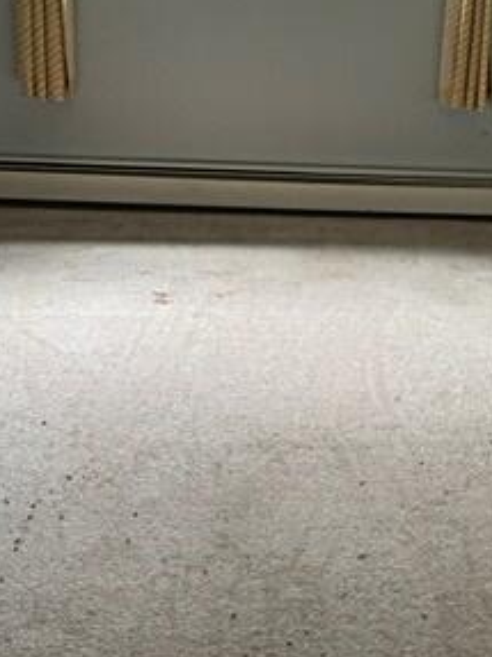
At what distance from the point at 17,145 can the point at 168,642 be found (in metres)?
2.69

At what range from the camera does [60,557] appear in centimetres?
223

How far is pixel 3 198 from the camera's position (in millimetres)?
4200

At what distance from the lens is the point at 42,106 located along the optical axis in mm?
4114

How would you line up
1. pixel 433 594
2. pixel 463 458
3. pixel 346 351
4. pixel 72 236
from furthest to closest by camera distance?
pixel 72 236
pixel 346 351
pixel 463 458
pixel 433 594

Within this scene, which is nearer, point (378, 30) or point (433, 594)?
point (433, 594)

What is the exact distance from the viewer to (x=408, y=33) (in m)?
3.94

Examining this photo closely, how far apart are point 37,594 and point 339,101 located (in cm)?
255

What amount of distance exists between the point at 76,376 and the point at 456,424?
1.07m

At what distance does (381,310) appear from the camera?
3.36 m

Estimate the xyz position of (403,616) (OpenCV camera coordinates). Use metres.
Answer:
(0.31, 0.56, 2.06)

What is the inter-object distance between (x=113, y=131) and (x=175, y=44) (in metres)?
0.45

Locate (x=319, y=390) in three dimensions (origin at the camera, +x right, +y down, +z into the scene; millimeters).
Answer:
(208, 169, 2870)

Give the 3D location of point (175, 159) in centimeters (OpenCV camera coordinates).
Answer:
(-30, -71, 419)

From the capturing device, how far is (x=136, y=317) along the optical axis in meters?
3.29

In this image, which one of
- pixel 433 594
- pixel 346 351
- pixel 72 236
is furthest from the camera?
pixel 72 236

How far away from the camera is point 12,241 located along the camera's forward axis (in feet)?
12.7

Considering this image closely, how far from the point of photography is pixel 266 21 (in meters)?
3.94

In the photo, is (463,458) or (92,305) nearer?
(463,458)

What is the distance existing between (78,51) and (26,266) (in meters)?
0.97

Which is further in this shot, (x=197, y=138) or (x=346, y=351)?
(x=197, y=138)

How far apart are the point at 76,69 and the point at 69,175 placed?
432mm

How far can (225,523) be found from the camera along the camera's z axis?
2.33 m
